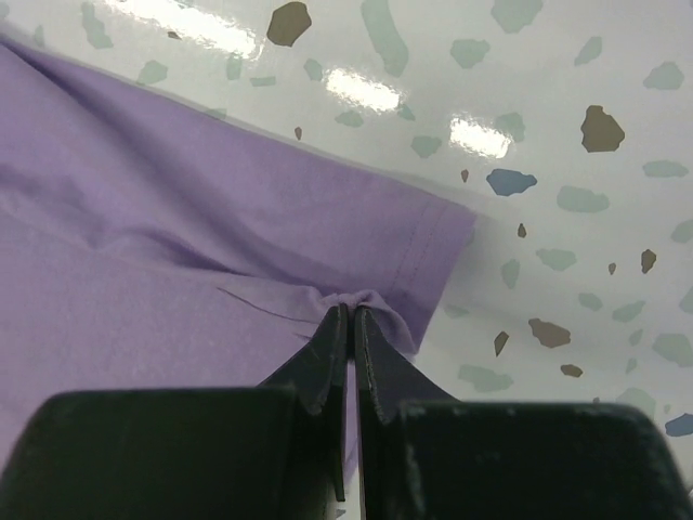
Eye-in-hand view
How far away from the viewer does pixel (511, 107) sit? 169 mm
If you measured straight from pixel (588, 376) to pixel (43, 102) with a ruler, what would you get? 275 mm
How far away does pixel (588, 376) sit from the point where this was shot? 199 mm
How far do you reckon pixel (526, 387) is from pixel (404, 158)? 123 mm
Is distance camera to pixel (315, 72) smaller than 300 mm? yes
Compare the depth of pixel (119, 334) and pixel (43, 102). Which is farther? pixel (119, 334)
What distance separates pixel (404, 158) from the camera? 180 mm
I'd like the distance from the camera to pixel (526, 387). 205 mm
